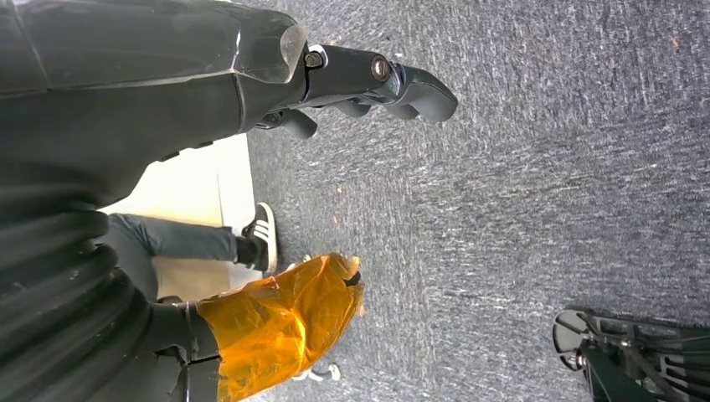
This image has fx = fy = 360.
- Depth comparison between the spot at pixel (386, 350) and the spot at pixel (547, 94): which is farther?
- the spot at pixel (386, 350)
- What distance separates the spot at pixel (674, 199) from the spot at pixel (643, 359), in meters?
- 0.185 metres
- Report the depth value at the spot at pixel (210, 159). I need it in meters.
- 1.222 metres
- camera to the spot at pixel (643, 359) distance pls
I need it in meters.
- 0.402 metres
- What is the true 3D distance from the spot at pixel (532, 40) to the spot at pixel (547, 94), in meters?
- 0.081 metres
